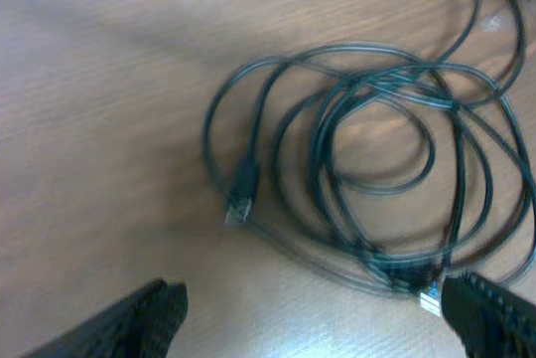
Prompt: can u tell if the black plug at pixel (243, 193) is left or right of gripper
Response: left

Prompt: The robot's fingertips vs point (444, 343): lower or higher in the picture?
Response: higher

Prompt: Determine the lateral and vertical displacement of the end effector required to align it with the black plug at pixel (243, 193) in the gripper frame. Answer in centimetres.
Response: left: 4 centimetres and down: 2 centimetres

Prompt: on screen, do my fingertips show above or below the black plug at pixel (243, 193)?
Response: below

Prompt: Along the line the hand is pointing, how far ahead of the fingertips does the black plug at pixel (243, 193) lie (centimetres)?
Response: 10 centimetres

